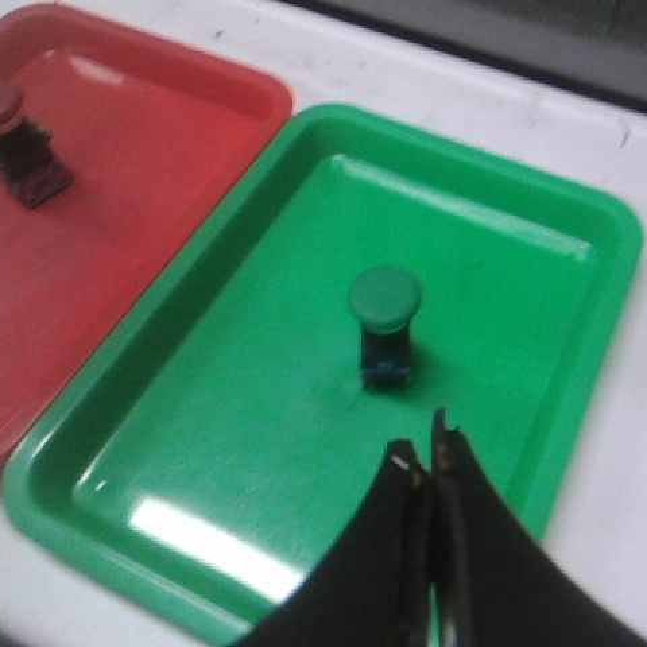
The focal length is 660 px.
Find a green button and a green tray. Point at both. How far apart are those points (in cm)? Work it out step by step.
Green button: at (386, 290), depth ≈ 33.9 cm
Green tray: at (206, 457), depth ≈ 36.5 cm
Difference in the image plane ≈ 13.4 cm
Depth difference = 36.5 - 33.9 = 2.6 cm
Distance = √(difference in the image plane² + depth difference²) = √(13.4² + 2.6²) = 13.6 cm
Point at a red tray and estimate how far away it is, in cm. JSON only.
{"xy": [155, 121], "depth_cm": 50.6}
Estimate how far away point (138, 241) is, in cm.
44.3
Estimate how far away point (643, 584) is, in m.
0.34
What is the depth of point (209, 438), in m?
0.37
